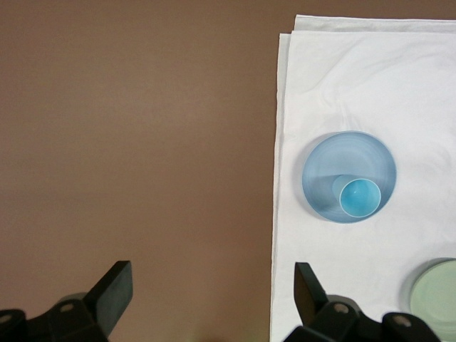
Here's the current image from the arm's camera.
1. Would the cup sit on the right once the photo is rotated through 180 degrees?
no
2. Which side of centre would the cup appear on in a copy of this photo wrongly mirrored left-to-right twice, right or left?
right
